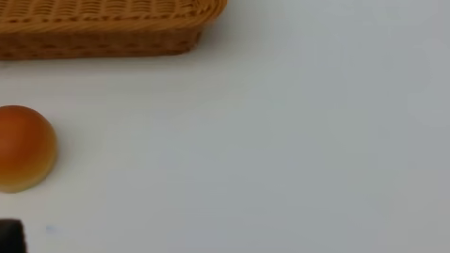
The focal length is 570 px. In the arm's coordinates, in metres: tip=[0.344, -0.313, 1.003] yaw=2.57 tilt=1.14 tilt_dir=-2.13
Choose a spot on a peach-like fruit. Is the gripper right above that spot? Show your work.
Peach-like fruit: at (11, 147)
Where the gripper would land: below the image
Gap right in the image ≈ -0.158 m
Gap up in the image ≈ 0.204 m
Image right, in the arm's axes = (cos(yaw), sin(yaw)) = (cos(2.57), sin(2.57)) = (-0.841, 0.541)
Image up, in the arm's axes = (-sin(yaw), cos(yaw)) = (-0.541, -0.841)
Move = gap right × image right + gap up × image up = -0.158 × (-0.841, 0.541) + 0.204 × (-0.541, -0.841) = (0.023, -0.257) m
Goal = tip + move = (0.344, -0.313) + (0.023, -0.257) = (0.367, -0.570) m
Distance to move = √(0.023² + (-0.257)²) = 0.258 m
Lined up (within 0.02 m)? 0.258 ≥ 0.02, so no
